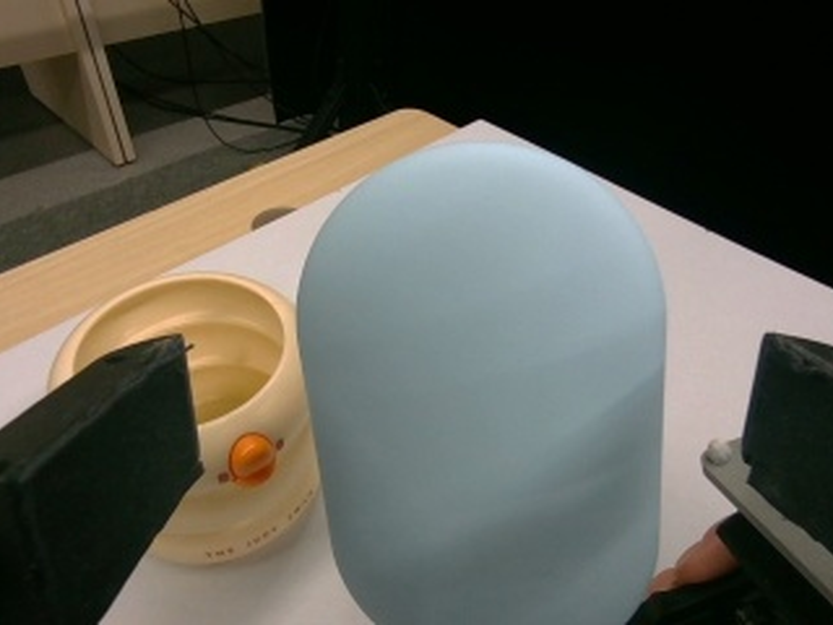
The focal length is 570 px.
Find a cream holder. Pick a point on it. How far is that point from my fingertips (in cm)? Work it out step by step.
Where the fingertips would meet: at (472, 350), depth ~ 11.4 cm
Cream holder: at (251, 498), depth ~ 22.7 cm
Forward = object depth - fingertip depth = 22.7 - 11.4 = 11.3 cm
Right of the fingertips ~ -7.9 cm
Down from the fingertips ~ 6.7 cm
Distance = sqrt(forward**2 + right**2 + down**2) = sqrt(11.3**2 + (-7.9)**2 + 6.7**2) = 15.3 cm
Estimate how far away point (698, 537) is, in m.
0.296
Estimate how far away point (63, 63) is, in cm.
149.7
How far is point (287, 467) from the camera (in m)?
0.237
